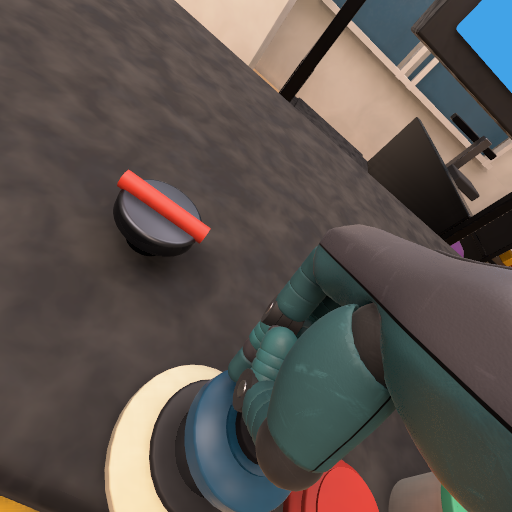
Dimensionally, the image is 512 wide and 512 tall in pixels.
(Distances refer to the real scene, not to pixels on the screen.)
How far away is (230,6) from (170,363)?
2.840 m

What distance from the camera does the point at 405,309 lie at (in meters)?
0.069

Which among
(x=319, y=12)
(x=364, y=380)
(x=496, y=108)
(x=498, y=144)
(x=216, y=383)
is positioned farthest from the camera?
(x=498, y=144)

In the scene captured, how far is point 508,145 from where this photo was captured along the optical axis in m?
3.143

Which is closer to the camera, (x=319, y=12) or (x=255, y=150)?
(x=255, y=150)

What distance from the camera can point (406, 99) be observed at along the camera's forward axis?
125.77 inches

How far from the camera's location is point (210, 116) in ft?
1.574

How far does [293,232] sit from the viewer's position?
0.434 m

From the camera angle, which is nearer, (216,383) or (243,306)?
(216,383)

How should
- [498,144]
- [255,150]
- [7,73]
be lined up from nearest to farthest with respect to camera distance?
1. [7,73]
2. [255,150]
3. [498,144]

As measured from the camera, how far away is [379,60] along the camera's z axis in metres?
3.048

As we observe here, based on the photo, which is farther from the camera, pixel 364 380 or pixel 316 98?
pixel 316 98

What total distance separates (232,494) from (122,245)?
7.68 inches

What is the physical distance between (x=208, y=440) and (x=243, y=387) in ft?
0.134

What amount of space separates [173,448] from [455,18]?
1.253 metres

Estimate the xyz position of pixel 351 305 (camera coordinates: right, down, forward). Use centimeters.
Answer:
(2.6, 1.4, 8.8)

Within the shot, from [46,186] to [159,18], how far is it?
1.611 feet

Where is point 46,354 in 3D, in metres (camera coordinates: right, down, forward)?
(-0.125, 0.059, 0.191)

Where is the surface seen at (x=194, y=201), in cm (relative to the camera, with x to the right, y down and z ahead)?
(-6.7, -6.0, 34.9)

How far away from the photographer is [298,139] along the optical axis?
64.7 cm

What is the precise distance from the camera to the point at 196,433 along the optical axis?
0.489 feet

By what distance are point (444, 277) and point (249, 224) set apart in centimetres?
32.4

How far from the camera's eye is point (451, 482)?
5.6 cm
